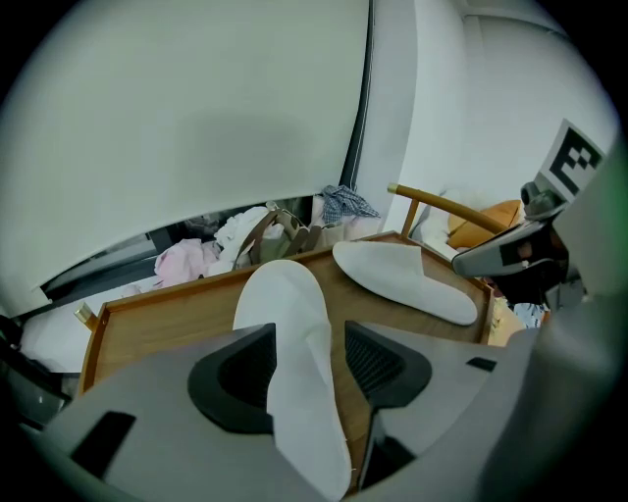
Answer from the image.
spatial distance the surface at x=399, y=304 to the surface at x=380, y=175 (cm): 62
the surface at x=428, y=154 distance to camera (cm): 55
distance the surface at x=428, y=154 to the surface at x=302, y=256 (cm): 85
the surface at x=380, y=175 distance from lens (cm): 60
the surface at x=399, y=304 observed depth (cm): 19
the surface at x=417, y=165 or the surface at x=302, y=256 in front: surface at x=302, y=256
